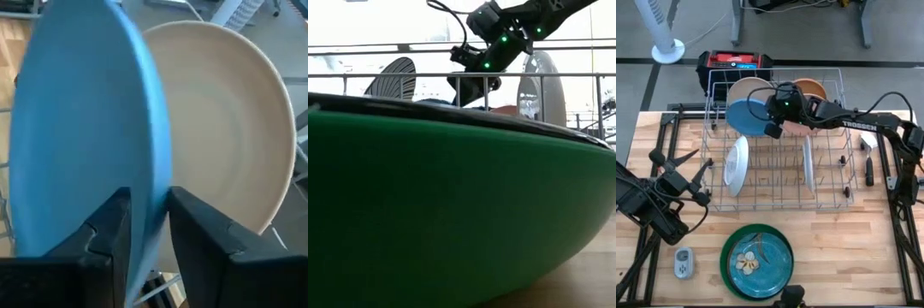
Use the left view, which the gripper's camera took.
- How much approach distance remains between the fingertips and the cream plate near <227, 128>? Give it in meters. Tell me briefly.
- 0.098 m more.
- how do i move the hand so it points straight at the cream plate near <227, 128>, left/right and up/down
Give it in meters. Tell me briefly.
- 0.058 m to the right and 0.000 m up, roughly.
